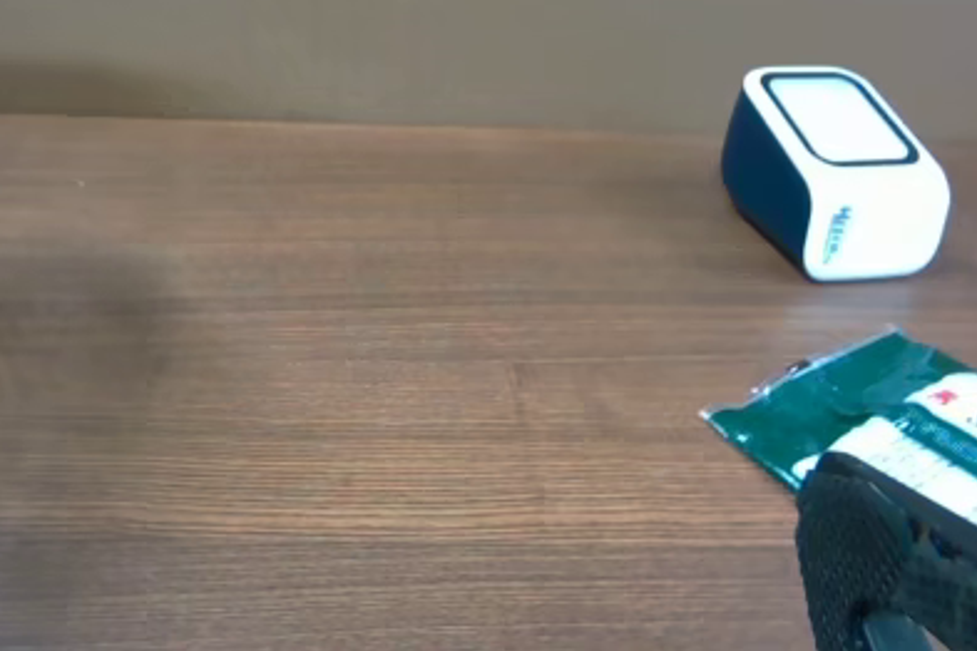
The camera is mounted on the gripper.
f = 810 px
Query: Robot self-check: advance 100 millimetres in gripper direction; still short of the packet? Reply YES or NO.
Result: YES
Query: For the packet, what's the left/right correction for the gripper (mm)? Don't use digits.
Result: two hundred twenty-one millimetres right
